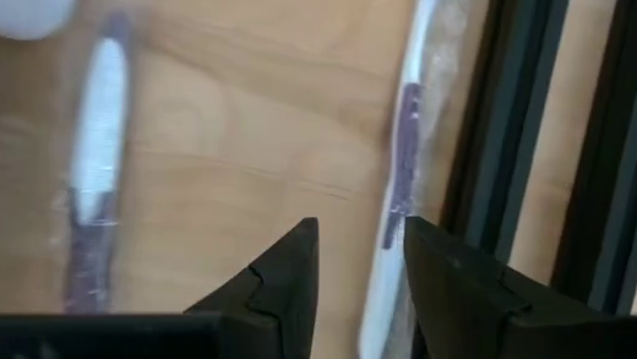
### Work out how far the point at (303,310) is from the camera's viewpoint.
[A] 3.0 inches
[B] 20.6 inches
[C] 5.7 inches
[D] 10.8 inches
A

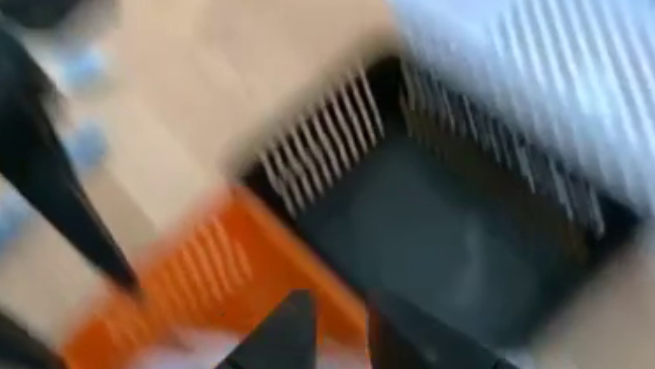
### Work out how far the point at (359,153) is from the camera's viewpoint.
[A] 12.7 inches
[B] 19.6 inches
A

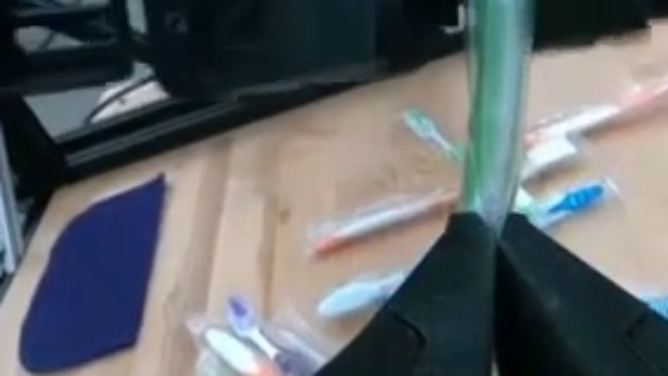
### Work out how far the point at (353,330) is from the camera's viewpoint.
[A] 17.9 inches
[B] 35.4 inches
A

